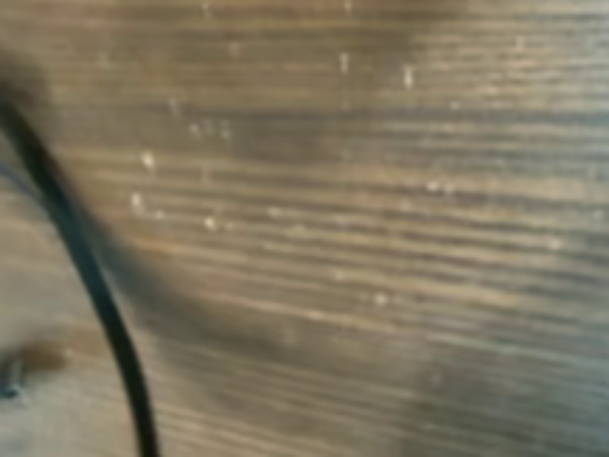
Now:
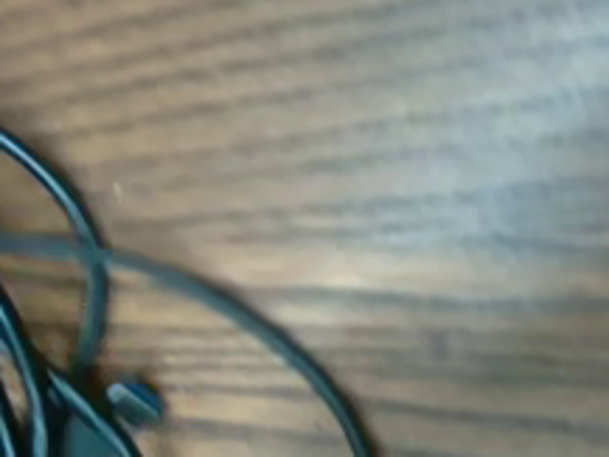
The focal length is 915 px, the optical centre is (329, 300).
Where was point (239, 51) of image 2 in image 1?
out of view
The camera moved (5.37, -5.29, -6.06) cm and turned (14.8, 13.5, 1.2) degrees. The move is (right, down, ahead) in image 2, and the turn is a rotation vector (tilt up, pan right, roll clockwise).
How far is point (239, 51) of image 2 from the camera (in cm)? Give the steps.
Same point in image 1: out of view, so can't triangulate
Depth by eye ≈ 19.1 cm
